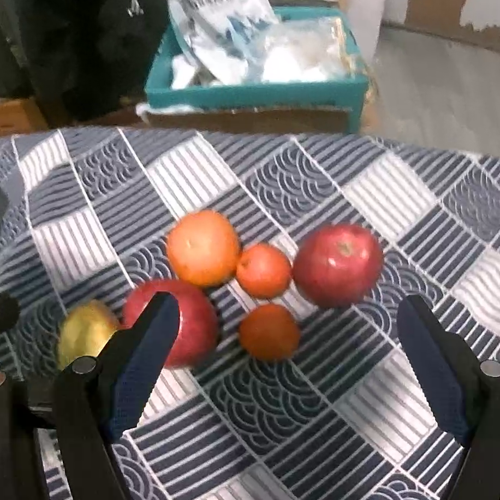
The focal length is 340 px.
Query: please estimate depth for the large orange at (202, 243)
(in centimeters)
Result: Estimated at 25.5 cm.
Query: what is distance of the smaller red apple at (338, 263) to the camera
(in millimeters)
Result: Roughly 246 mm.
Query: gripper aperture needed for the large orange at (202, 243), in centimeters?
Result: 5.9 cm wide.
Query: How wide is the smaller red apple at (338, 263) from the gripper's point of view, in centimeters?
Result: I'd estimate 7.0 cm.
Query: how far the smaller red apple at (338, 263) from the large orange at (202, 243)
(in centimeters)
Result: About 10.5 cm apart.
